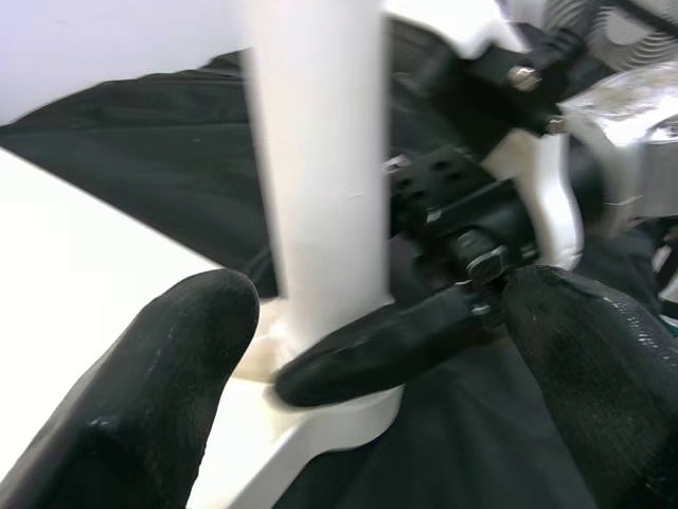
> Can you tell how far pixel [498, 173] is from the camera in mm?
144mm
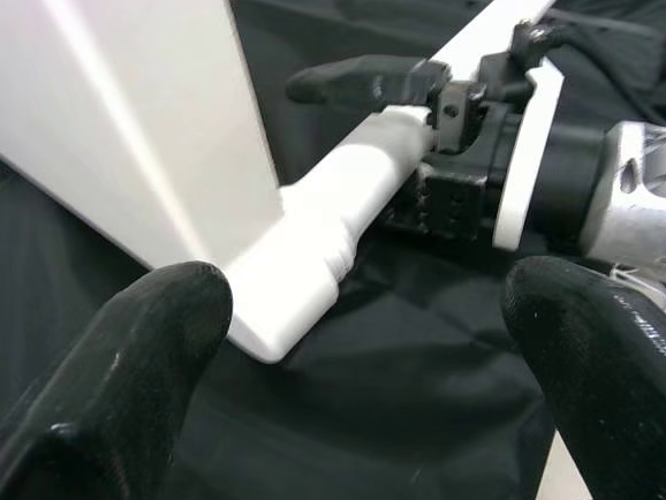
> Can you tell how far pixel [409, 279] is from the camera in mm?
227mm
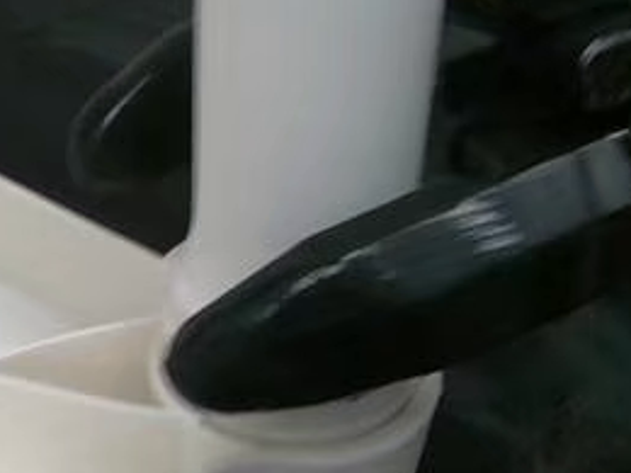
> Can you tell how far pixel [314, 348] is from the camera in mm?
141mm
